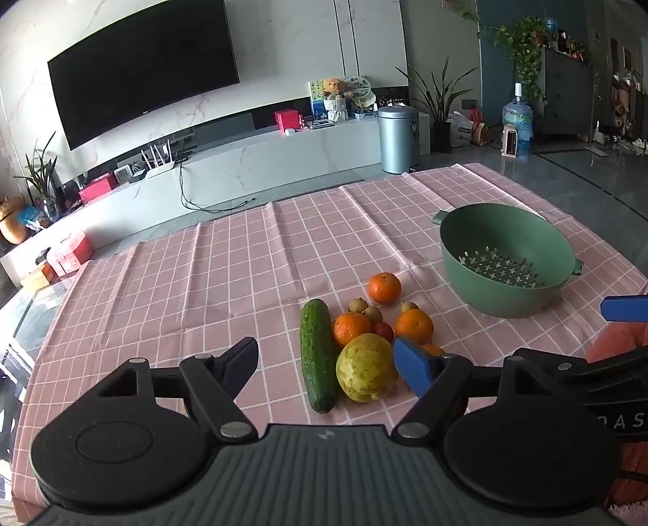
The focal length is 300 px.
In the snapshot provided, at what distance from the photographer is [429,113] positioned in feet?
6.468

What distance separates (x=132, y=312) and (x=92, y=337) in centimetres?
9.6

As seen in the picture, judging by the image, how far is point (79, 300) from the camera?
1.654 ft

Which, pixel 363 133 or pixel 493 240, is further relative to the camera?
pixel 363 133

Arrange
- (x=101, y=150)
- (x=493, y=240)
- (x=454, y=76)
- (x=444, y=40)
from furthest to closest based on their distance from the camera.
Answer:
(x=454, y=76) → (x=444, y=40) → (x=101, y=150) → (x=493, y=240)

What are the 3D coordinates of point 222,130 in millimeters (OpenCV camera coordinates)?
(-680, -932, 1778)

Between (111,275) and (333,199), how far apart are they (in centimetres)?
54.4

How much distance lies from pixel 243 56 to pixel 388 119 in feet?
3.243

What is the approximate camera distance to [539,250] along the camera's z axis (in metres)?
0.379

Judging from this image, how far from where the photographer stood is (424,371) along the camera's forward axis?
10.3 centimetres

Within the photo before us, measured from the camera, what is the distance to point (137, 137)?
156.1 centimetres

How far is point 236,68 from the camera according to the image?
1.456m

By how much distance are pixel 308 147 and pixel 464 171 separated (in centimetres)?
123.6

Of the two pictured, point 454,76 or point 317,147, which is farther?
point 454,76

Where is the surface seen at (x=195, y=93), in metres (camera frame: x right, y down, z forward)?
(-0.781, -1.061, 1.465)

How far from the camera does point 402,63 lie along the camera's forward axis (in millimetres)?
1773

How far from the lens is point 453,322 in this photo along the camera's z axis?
0.355 m

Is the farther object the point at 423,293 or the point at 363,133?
the point at 363,133

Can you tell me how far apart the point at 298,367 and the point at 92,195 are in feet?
6.717

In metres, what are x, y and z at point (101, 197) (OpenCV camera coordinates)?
(-1.453, -0.472, 1.522)

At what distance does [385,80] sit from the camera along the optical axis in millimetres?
1834

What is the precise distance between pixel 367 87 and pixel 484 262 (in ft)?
5.988

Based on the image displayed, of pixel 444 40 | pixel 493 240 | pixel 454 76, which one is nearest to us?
pixel 493 240
